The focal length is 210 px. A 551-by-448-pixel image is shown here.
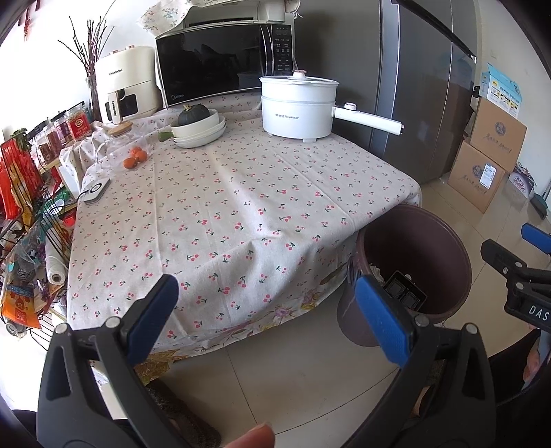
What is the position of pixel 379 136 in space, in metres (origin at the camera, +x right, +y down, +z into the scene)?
(0.370, -0.264, 0.589)

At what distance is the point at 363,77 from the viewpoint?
1.750 feet

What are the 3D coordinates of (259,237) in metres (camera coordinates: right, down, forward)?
(-0.010, 0.029, 0.306)

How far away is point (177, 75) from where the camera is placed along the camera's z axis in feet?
1.650

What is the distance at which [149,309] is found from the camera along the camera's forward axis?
0.249ft

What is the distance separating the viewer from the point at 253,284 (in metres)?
0.287

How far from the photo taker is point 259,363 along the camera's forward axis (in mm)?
429

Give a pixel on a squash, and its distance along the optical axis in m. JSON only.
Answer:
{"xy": [194, 115], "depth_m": 0.533}

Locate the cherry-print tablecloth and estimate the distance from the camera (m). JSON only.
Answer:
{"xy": [241, 207], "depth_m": 0.370}

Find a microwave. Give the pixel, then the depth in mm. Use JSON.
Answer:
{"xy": [224, 65], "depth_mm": 538}

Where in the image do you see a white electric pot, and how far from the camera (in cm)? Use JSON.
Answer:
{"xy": [298, 107], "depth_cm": 49.3}

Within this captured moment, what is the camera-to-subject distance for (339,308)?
48.3cm

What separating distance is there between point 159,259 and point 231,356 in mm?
333

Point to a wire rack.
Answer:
[31,214]

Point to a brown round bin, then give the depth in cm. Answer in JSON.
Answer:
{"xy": [448, 241], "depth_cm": 33.0}

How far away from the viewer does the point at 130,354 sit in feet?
0.178

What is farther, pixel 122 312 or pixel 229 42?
pixel 229 42

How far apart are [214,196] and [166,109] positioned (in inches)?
19.26

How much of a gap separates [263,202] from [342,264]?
20.6 centimetres

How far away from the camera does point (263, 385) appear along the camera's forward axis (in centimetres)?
38.6

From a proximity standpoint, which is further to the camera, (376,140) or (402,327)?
(376,140)

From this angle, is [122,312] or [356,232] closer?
[122,312]

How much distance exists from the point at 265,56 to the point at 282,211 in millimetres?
564
